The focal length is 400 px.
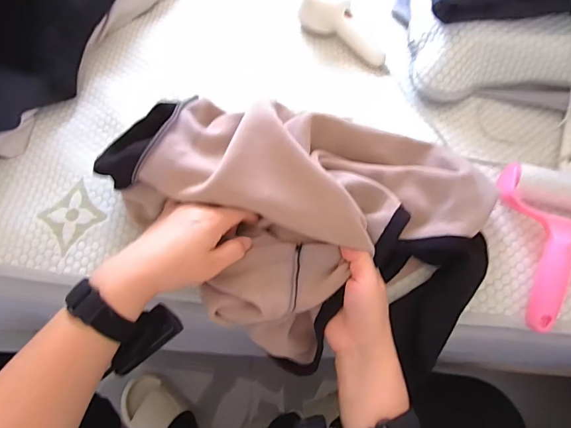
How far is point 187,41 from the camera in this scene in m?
0.645

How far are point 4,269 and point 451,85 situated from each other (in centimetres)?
62.3

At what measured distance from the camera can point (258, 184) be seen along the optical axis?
38.2 centimetres

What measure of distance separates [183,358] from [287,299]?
1130mm

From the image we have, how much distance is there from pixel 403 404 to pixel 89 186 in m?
0.436

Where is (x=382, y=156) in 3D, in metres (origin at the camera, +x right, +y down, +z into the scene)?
(0.116, -0.069, 0.484)

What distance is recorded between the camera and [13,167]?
0.506m

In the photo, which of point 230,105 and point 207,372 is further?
point 207,372

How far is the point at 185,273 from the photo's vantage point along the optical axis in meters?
0.349

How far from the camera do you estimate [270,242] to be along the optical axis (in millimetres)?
406

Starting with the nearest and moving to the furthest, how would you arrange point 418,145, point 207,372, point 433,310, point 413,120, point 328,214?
point 328,214
point 433,310
point 418,145
point 413,120
point 207,372

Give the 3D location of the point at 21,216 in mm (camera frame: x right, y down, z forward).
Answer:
(-330, 3, 473)

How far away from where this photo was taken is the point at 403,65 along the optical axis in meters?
0.620

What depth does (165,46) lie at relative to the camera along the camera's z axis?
0.636 m

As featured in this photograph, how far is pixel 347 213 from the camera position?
0.393m

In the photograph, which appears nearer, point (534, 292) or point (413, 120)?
point (534, 292)

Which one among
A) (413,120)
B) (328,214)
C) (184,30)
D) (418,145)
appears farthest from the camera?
(184,30)

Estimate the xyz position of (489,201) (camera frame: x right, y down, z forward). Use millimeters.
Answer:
(225, -14, 455)

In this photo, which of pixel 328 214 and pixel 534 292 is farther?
pixel 534 292

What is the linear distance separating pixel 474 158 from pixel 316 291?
308 millimetres

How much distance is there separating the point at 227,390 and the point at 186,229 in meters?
1.232

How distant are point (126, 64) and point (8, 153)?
0.217 m

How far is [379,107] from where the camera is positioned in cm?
58.0
